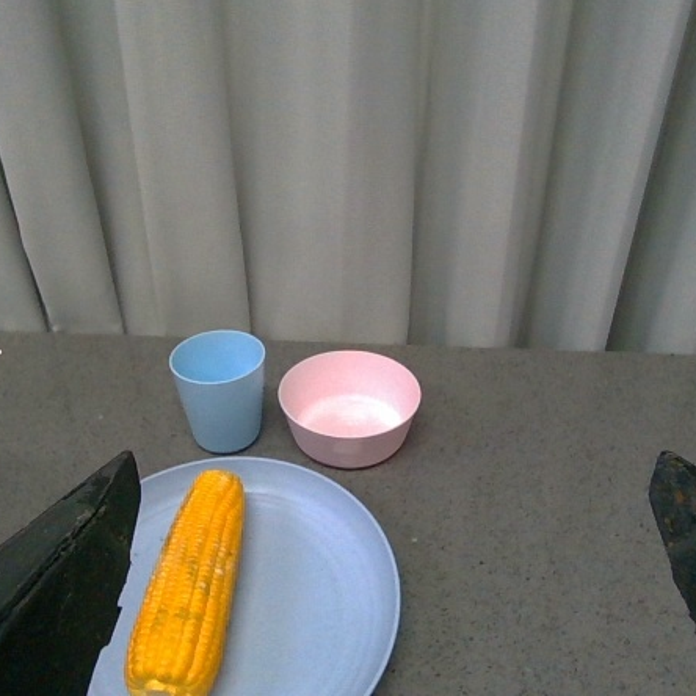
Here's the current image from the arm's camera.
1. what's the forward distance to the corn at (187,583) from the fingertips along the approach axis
I'd say 0.160 m.
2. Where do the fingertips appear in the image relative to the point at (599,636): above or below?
The fingertips appear above the point at (599,636) in the image.
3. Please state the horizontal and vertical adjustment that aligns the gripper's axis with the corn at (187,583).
Shift 0.092 m to the left and 0.237 m down.
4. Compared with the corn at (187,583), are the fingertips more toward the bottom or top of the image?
The fingertips are closer to the top edge than the corn at (187,583).
